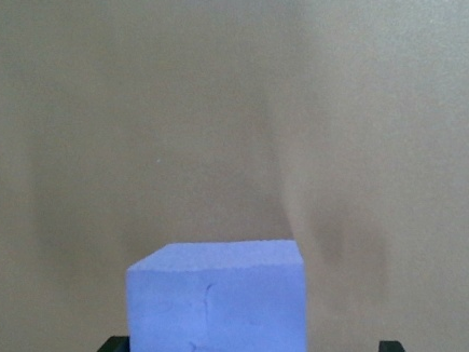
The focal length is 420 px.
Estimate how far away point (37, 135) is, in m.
0.209
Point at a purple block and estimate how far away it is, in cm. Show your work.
Pixel: (218, 309)
Opposite edges: (130, 346), (306, 339)
Apparent span = √((306 - 130)² + (346 - 339)²) = 176 px
Actual span ≈ 5.8 cm
Depth = focal length · actual span / apparent span = 420 · 5.8 / 176 = 13.8 cm
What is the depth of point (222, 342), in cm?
13.7
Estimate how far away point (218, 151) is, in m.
0.198
